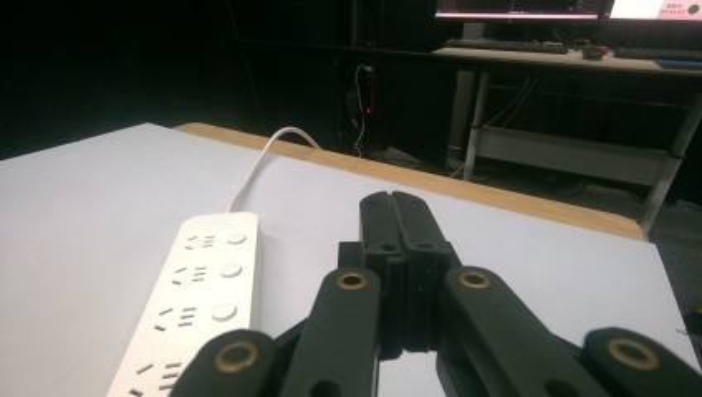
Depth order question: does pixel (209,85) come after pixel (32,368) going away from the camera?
Yes
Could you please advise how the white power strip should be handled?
Grip its sides, avoiding the sockets and cord.
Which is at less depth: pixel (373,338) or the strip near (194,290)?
Pixel (373,338)
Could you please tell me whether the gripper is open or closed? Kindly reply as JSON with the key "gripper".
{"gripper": "closed"}
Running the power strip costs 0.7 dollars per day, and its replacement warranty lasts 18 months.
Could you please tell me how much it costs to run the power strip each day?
0.7 dollars
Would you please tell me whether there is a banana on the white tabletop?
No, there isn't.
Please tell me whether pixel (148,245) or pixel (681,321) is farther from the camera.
Pixel (148,245)
